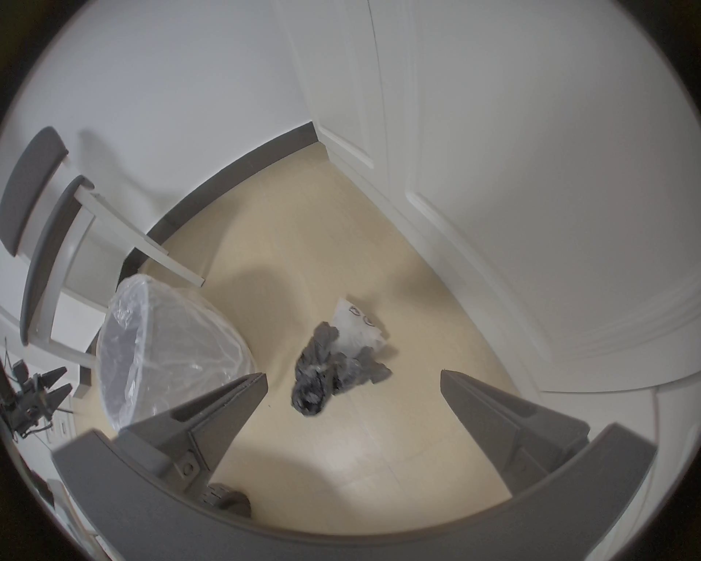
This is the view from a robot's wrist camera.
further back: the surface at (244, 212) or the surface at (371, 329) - the surface at (244, 212)
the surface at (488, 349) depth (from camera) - 281 millimetres
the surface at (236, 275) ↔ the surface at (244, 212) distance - 256 millimetres
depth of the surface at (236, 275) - 461 millimetres
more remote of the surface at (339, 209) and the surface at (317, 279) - the surface at (339, 209)
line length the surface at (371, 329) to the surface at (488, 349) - 217 millimetres
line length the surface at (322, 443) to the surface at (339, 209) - 524 millimetres
